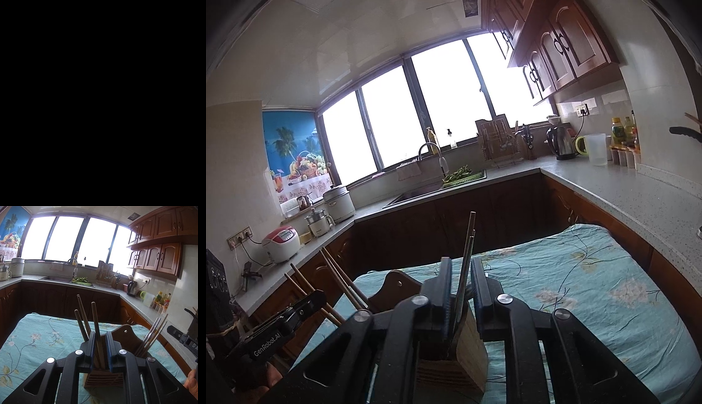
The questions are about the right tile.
Question: Given the wooden chopsticks at pixel (338,279) and the teal flowered cloth at pixel (594,280), return the one farther from the camera.
Answer: the teal flowered cloth

Question: For the log: distance between the wooden chopsticks at pixel (338,279) and the point at (357,120)?
Answer: approx. 1.94 m

Question: Which is further off, the point at (347,139) or the wooden utensil holder at pixel (454,358)?
Answer: the point at (347,139)

Question: is the point at (553,93) more distant from the lens than the point at (320,93)
Answer: no

Question: Depth to the point at (357,211), please.
Answer: approx. 1.57 m

Question: Identify the one closer to the camera: the point at (465,221) or the point at (357,120).
Answer: the point at (465,221)

